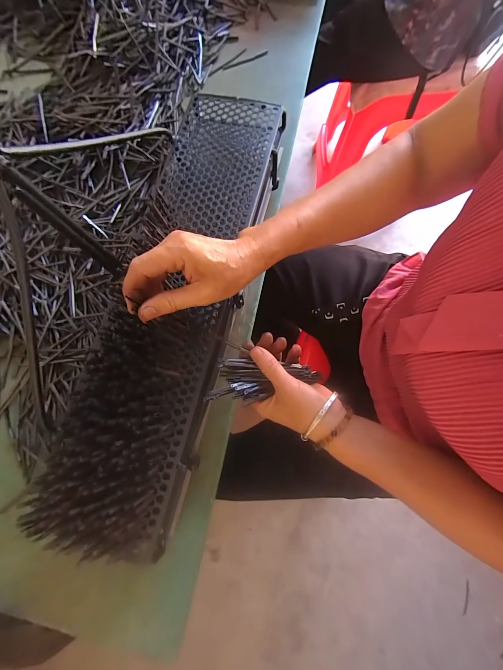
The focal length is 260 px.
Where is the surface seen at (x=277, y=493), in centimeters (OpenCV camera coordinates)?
(4.6, 28.7, 48.0)

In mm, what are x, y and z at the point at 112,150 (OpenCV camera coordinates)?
(-230, -305, 439)

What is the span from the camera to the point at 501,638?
794 mm

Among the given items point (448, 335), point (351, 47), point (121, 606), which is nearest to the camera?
point (448, 335)

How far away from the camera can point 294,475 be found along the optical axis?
1.633 ft

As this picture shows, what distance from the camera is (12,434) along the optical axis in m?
0.381

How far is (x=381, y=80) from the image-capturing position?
2.257 ft

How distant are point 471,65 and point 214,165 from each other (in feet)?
2.655

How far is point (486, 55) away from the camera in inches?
25.71

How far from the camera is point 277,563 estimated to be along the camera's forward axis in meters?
0.864

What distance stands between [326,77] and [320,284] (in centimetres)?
64.7

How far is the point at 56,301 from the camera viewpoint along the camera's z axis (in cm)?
41.6

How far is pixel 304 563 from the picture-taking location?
0.857 meters

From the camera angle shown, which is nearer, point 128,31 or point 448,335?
point 448,335

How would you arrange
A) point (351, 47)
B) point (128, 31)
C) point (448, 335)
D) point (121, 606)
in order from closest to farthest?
1. point (448, 335)
2. point (121, 606)
3. point (128, 31)
4. point (351, 47)

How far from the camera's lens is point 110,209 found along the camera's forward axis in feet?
1.449

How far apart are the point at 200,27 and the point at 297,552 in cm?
138.6

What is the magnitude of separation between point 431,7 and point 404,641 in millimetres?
1617

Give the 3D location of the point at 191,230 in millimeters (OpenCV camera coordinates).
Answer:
(-81, -141, 356)

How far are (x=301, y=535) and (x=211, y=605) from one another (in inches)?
13.88

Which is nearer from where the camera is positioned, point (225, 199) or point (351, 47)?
point (225, 199)

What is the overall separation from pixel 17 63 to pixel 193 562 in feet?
3.168

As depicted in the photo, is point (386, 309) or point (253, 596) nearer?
point (386, 309)
